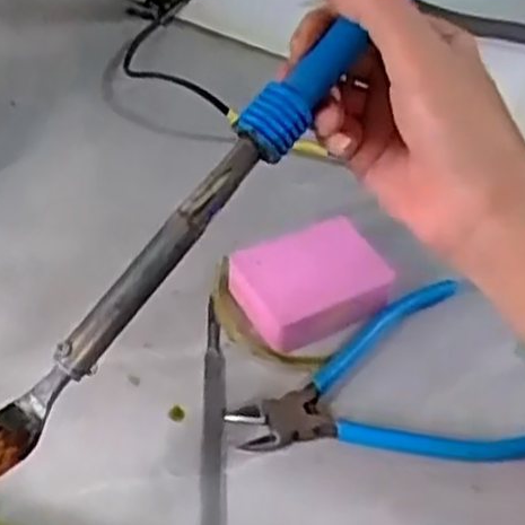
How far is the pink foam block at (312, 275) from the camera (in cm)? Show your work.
Endpoints: (242, 311), (380, 255)
Physical span ≈ 8.0 cm
Span in pixels = √((380 − 242)² + (311 − 255)²) = 149 px
Focal length ≈ 860 px
Distance = focal length × physical span / span in pixels = 860 × 8.0 / 149 = 46.2 cm
